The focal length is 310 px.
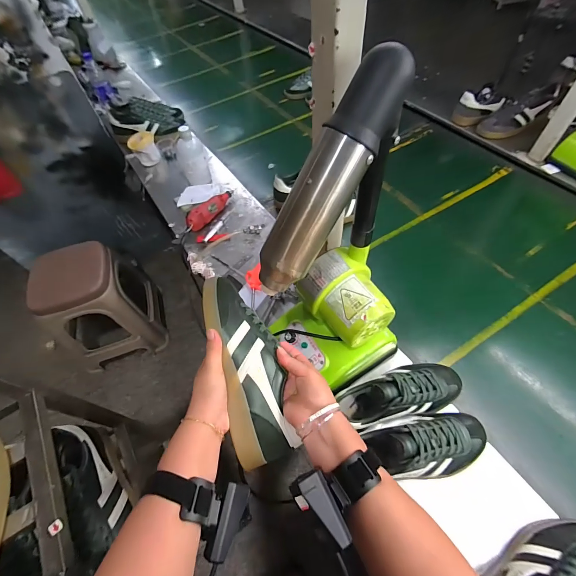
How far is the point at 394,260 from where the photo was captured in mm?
895

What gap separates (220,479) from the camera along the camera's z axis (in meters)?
1.118

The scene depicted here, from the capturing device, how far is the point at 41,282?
1.149 m

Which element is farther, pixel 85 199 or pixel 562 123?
pixel 85 199

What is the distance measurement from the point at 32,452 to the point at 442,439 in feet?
1.854

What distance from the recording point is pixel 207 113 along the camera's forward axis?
5.261 ft

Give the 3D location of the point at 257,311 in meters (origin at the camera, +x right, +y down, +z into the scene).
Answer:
(-0.071, 0.055, 0.721)

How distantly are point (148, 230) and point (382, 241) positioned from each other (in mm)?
1247

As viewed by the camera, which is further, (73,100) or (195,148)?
(73,100)

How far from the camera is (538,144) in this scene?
3.054 feet

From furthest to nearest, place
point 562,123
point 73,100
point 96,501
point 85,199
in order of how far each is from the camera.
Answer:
point 85,199
point 73,100
point 562,123
point 96,501

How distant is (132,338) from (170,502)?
3.810 ft

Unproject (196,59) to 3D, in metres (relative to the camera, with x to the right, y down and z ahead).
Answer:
(-0.526, -1.321, 1.780)

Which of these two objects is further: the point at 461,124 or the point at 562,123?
the point at 461,124

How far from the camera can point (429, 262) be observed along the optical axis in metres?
0.841

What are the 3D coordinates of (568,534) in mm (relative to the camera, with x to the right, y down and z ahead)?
(409, 361, 449)

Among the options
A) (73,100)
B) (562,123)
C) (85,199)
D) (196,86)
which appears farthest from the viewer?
(196,86)

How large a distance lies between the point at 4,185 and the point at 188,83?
3.075ft

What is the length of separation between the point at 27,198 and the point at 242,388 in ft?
4.561

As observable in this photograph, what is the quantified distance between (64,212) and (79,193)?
0.107 metres

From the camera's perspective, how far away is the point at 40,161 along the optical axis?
3.843 ft

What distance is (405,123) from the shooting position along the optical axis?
120.2cm

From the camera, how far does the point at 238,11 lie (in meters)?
1.856
